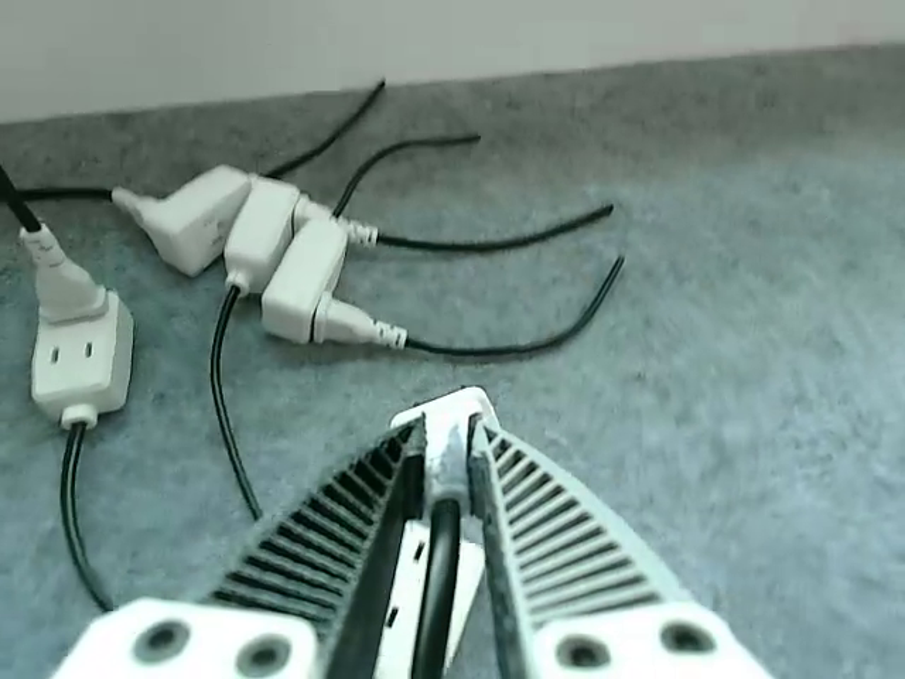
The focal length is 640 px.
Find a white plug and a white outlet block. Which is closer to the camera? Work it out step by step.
White plug: pixel (259, 239), depth ≈ 27.0 cm
White outlet block: pixel (398, 642), depth ≈ 20.1 cm
Compare the depths: 20.1 < 27.0
Closer to the camera: white outlet block
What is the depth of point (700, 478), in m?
0.259
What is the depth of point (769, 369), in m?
0.301
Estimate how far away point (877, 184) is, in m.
0.408
